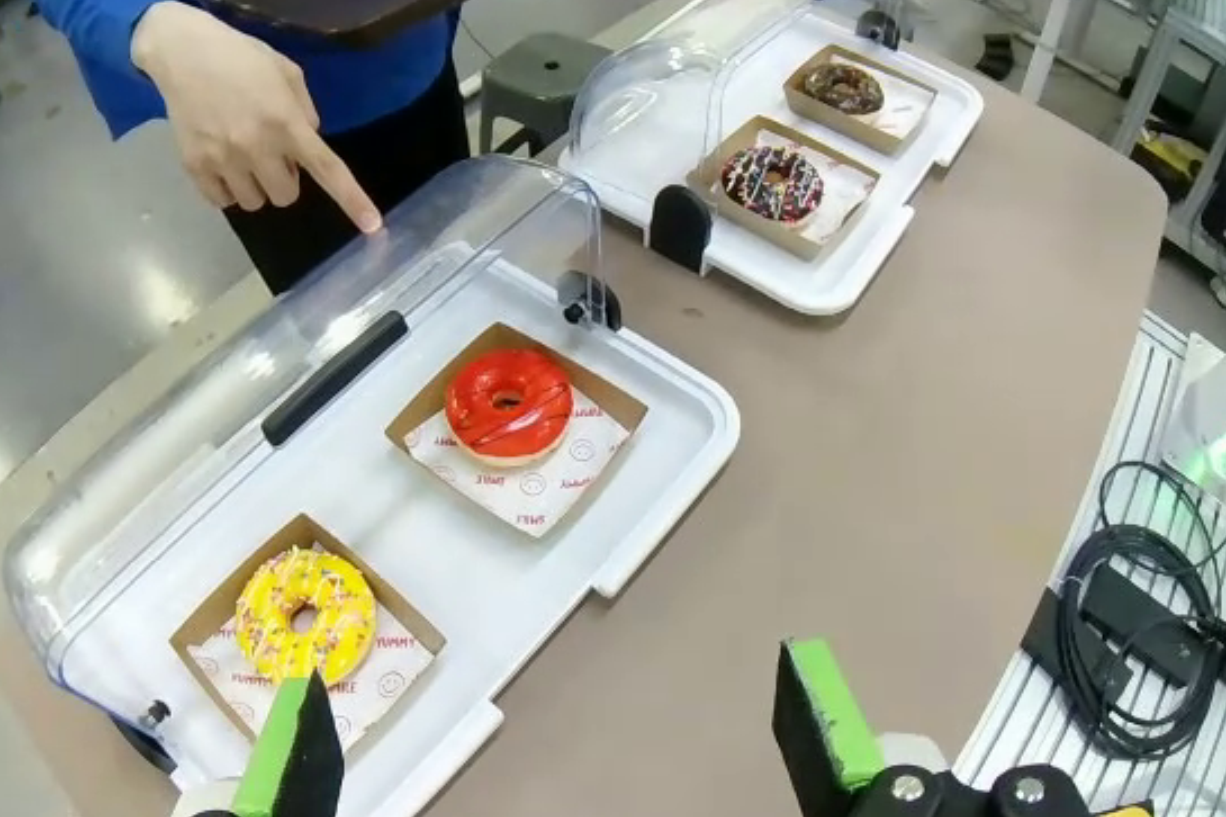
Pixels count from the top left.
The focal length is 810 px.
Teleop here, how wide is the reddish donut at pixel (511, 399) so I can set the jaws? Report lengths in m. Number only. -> 0.089
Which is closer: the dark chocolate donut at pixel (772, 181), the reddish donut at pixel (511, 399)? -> reddish donut
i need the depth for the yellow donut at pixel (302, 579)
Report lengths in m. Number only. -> 0.511
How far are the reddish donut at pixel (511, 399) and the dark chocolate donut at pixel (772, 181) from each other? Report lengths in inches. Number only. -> 12.5
